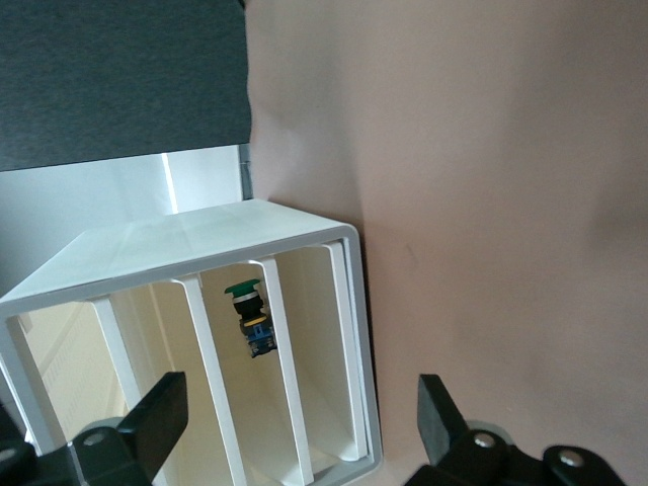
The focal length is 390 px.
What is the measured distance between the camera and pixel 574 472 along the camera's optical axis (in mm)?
92

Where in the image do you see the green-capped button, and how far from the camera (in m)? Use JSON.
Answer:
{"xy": [244, 292], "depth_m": 0.414}

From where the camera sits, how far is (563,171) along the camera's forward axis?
173 mm

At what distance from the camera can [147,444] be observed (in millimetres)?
120

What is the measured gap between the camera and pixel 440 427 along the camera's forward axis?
11.8 centimetres

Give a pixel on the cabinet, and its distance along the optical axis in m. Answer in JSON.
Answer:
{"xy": [204, 238], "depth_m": 0.389}

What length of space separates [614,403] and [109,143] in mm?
2874

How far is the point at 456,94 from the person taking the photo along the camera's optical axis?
0.735ft

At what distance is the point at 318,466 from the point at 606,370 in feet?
1.141

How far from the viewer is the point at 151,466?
123 millimetres

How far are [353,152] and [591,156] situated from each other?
0.220m

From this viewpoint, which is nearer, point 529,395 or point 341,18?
point 529,395

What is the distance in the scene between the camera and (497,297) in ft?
0.740

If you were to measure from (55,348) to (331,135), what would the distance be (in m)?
0.324

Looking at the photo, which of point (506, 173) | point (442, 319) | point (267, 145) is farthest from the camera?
point (267, 145)

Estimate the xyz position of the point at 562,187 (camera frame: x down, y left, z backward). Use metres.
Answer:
(-0.027, -0.106, -0.175)

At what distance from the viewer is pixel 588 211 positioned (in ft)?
0.544

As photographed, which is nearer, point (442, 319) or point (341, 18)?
point (442, 319)

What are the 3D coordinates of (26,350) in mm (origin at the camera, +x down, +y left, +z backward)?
(78, 225, -292)

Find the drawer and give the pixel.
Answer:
[238,426]
